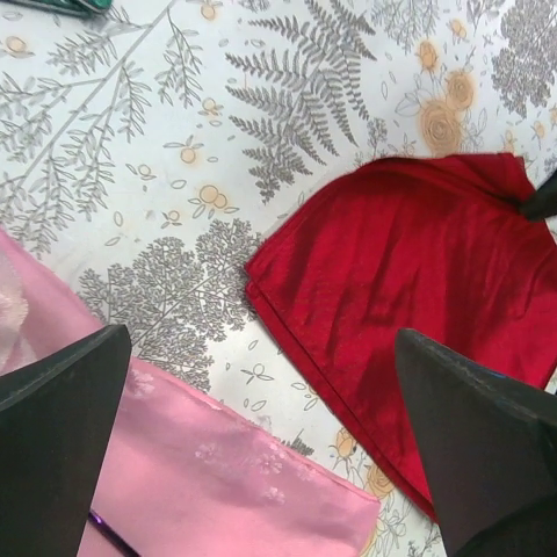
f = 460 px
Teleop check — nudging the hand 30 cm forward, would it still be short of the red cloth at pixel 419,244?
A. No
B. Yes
A. No
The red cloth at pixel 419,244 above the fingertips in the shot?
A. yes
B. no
A. yes
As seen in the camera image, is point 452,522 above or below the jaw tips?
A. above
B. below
B. below
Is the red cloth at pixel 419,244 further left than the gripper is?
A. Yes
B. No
B. No
